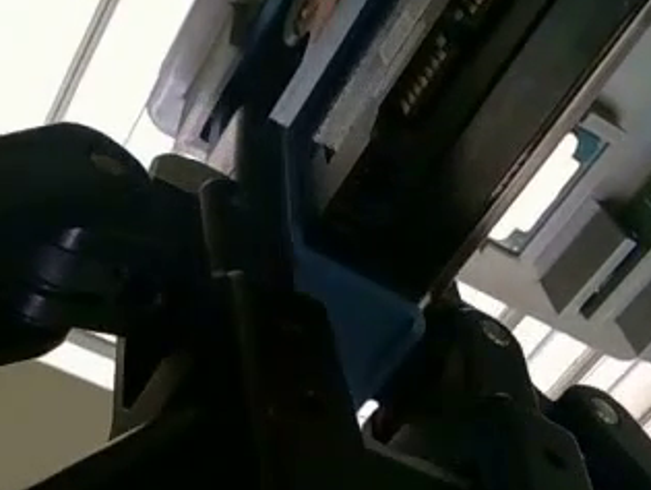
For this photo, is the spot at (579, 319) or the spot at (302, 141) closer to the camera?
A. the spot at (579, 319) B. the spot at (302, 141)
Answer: B
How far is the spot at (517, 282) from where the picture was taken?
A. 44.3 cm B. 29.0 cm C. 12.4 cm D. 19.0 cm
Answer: B
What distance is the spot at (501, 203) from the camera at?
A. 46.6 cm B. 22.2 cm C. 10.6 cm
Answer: C
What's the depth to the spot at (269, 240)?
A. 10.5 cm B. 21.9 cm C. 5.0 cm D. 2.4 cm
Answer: A
